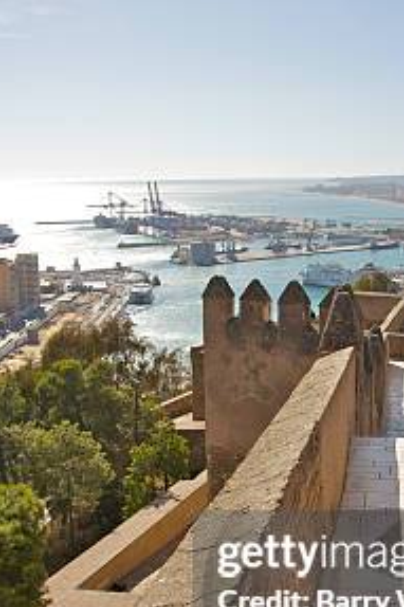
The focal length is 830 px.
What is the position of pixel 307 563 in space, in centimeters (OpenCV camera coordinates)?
(62, 153, 473)

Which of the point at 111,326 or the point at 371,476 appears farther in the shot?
the point at 111,326

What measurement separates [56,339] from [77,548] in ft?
63.6

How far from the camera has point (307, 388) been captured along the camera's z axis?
23.3 ft

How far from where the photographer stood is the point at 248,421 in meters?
10.6

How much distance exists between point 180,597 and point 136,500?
15.2 metres

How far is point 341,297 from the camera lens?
33.7 feet

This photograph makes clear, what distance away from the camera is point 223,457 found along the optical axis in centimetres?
1064

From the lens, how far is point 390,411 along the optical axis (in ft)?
56.2

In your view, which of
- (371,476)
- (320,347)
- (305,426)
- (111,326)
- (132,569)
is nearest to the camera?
(305,426)

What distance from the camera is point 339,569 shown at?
5756 mm

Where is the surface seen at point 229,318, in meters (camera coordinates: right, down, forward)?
(0.36, 0.20, 10.47)

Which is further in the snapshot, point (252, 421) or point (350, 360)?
point (252, 421)

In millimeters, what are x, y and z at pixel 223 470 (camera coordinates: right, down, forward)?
(280, 2193, 10766)

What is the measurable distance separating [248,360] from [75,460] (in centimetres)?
834

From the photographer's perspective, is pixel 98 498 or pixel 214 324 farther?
pixel 98 498

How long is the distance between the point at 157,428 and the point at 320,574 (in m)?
16.0

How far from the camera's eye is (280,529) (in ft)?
12.6

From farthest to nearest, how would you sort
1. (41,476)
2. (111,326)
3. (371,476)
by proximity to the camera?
(111,326), (41,476), (371,476)

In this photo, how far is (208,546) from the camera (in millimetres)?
3475

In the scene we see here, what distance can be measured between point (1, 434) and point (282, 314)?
1019cm

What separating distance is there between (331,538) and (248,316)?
465cm

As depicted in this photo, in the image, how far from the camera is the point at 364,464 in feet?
25.7
